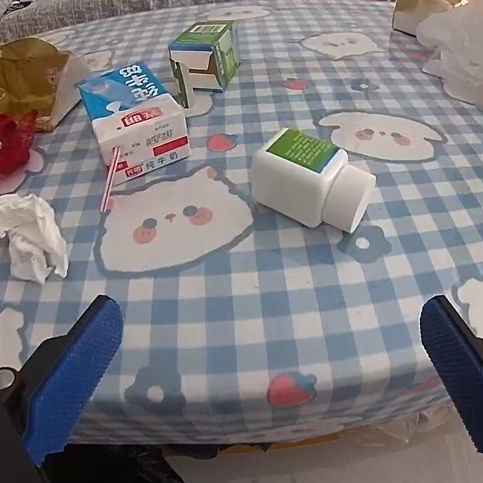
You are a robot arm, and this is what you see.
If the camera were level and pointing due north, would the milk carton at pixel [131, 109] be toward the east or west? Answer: West
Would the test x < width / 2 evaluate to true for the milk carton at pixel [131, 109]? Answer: Yes
